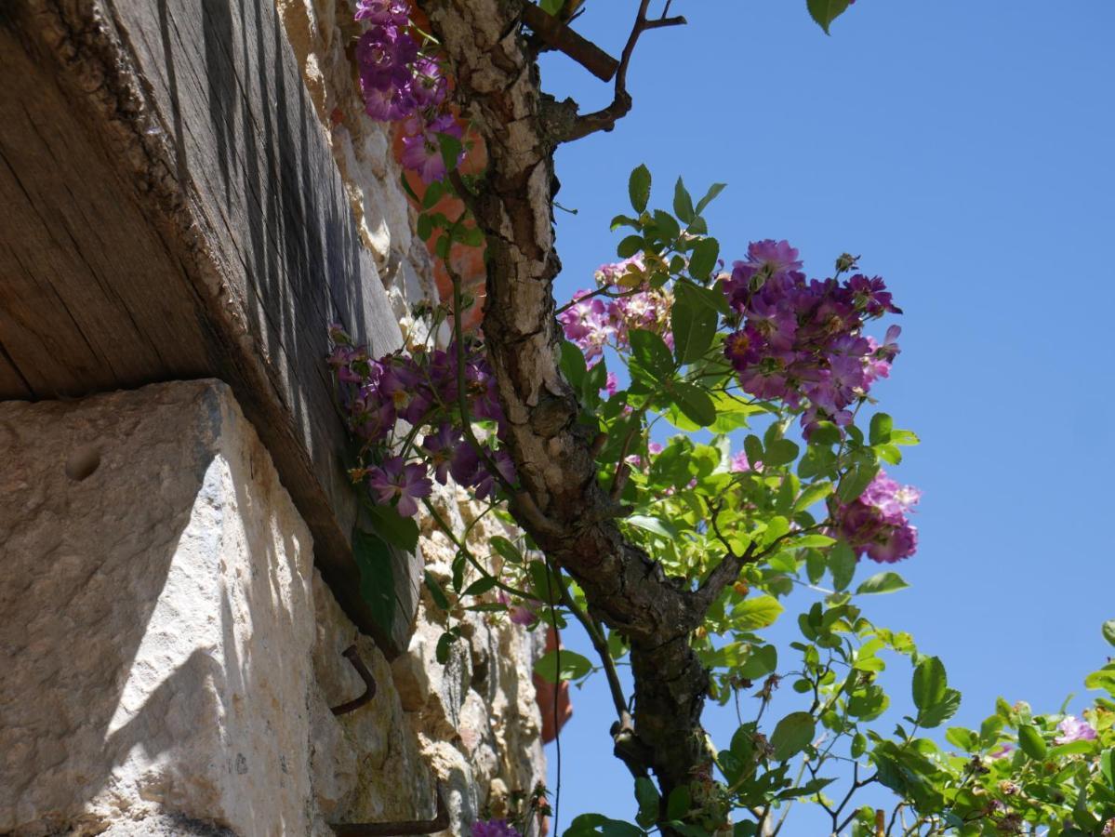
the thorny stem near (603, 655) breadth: 0.01 m
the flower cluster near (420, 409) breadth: 0.12 m
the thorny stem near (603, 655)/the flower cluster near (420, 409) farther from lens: the thorny stem
